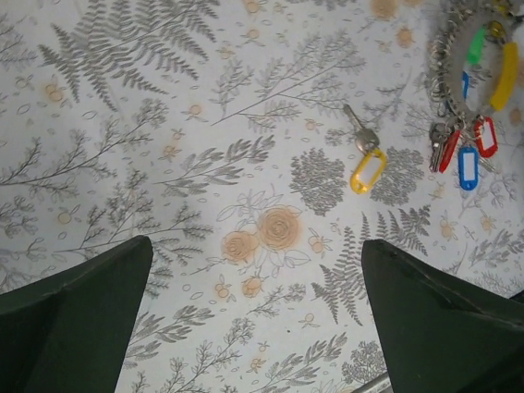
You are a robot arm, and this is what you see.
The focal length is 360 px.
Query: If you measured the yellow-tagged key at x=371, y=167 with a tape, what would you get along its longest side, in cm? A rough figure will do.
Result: Approx. 5 centimeters
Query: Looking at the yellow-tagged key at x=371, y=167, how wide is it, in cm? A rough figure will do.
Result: Approx. 2 centimeters
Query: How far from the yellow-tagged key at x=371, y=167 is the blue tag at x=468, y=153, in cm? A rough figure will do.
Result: Approx. 13 centimeters
